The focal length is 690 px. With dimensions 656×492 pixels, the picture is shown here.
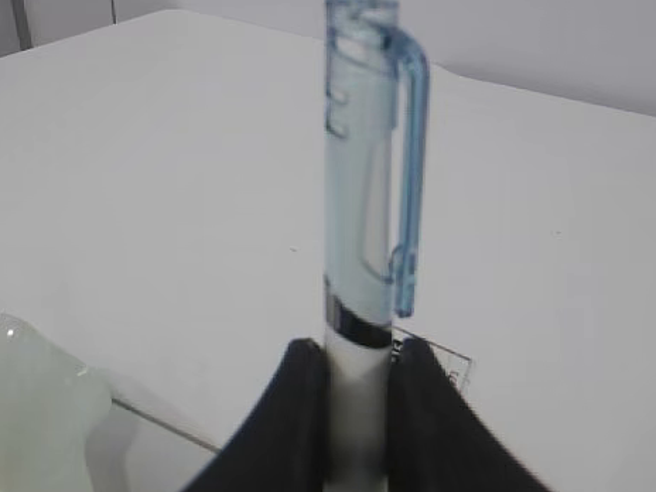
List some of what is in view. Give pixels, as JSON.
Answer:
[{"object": "clear blue pen", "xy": [365, 242]}]

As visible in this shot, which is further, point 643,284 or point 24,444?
point 643,284

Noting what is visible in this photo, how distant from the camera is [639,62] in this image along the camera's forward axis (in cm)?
69.8

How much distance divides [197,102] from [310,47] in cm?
21.6

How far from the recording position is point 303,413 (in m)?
0.092

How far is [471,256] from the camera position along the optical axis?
0.478 metres

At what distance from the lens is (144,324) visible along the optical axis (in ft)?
1.351

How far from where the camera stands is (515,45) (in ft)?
2.489

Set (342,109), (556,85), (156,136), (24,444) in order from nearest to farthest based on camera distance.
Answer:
1. (342,109)
2. (24,444)
3. (156,136)
4. (556,85)

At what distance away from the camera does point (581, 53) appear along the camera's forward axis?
2.374ft

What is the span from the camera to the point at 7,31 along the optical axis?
1.165m

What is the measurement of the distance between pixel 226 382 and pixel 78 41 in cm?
62.0

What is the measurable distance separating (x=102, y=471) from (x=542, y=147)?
1.532 ft

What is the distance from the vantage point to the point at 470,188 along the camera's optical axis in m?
0.561

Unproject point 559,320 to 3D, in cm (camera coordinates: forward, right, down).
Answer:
(42.1, 14.1, 4.5)

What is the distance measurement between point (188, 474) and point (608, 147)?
487mm

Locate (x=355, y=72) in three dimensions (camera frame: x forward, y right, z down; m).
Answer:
(0.095, 0.004, -0.024)

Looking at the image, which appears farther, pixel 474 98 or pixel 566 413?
pixel 474 98
